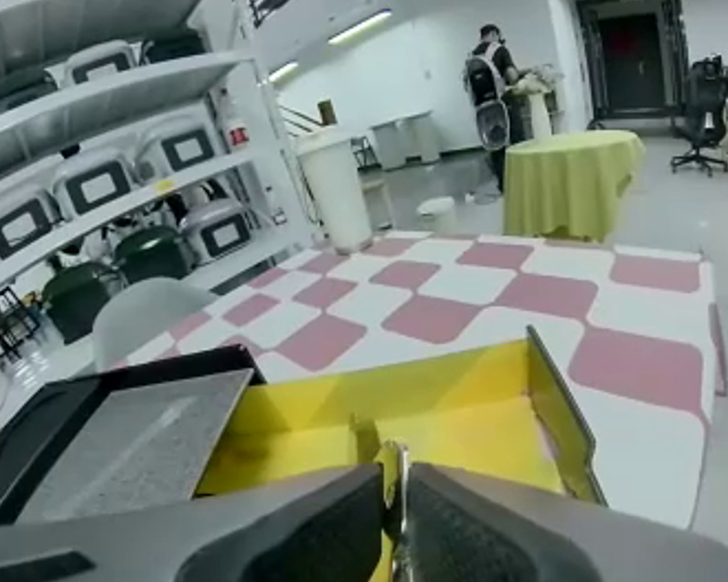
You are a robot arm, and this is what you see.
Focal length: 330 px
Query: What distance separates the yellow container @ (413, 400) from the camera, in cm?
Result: 19.9 centimetres.
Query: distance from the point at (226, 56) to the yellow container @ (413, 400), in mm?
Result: 1613 millimetres.
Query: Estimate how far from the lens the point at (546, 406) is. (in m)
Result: 0.156 metres.
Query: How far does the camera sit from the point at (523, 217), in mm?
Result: 1370 millimetres.
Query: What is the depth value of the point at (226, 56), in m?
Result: 1.227 metres.
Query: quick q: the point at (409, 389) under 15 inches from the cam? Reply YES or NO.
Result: YES.
